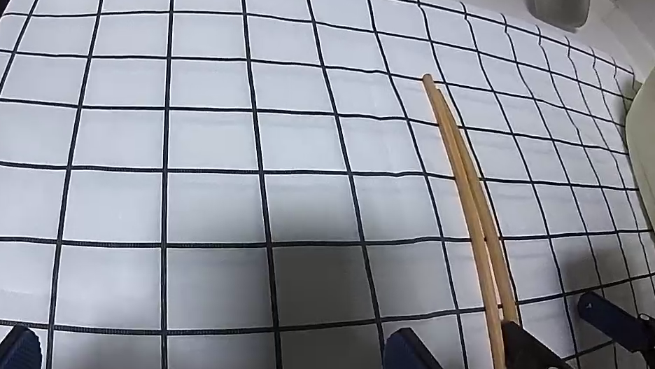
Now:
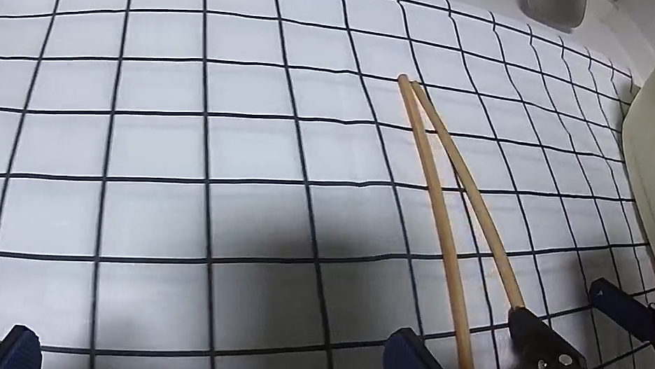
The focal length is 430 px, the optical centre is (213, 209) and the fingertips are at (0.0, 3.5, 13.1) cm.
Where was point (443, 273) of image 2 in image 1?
[472, 255]
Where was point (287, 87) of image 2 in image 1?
[325, 85]
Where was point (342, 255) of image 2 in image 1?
[384, 239]
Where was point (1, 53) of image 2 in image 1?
[49, 51]
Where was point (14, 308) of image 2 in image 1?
[84, 295]
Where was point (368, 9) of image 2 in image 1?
[392, 12]
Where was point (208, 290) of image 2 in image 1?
[270, 271]
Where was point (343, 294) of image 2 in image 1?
[386, 273]
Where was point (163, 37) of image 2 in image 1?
[207, 38]
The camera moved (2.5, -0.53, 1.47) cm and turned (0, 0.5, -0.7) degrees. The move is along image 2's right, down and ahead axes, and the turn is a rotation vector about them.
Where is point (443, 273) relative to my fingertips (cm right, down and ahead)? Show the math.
In image 1: (472, 255)
Lens distortion: too large to triangulate
Estimated depth ~ 18.5 cm
Right of the camera ~ 11.2 cm
Down from the camera ~ 3.1 cm
Offset = (right, down, depth) - fingertips = (11.2, 3.1, 18.5) - (0.0, 3.5, 13.1) = (11.2, -0.4, 5.4) cm
Would the fingertips close on that exact spot? no
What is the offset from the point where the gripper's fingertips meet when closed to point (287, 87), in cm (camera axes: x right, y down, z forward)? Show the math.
In image 1: (325, 85)
Lens distortion: too large to triangulate
Estimated depth ~ 22.9 cm
Right of the camera ~ 4.1 cm
Down from the camera ~ -6.8 cm
Offset = (right, down, depth) - fingertips = (4.1, -6.8, 22.9) - (0.0, 3.5, 13.1) = (4.1, -10.3, 9.8) cm
Would the fingertips close on that exact spot? no
